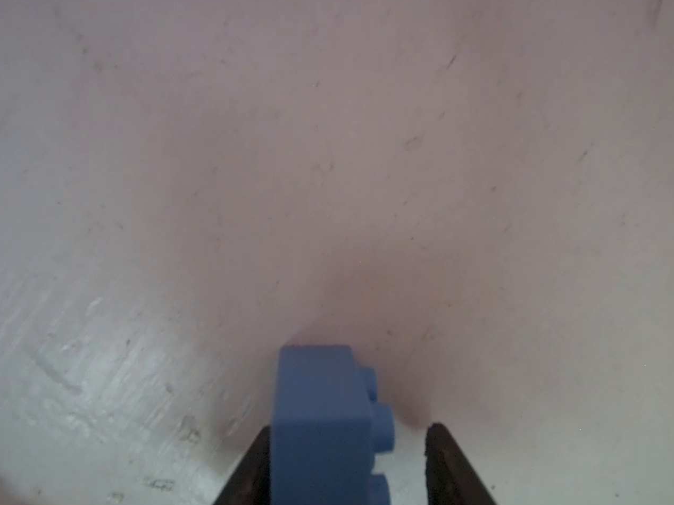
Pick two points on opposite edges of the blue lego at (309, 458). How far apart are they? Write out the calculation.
Physical span: about 2.0 cm
Edge pixels: (269, 458), (374, 458)
Span in pixels = 374 - 269 = 105 px
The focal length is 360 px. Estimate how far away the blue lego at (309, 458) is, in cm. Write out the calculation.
Depth = focal length * physical span / span in pixels = 360 * 2.0 / 105 = 6.9 cm
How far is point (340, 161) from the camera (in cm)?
9.1
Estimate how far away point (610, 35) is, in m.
0.096
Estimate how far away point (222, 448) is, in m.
0.097
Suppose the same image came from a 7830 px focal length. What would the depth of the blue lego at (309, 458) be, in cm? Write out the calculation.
Depth = focal length * physical span / span in pixels = 7830 * 2.0 / 105 = 149.1 cm
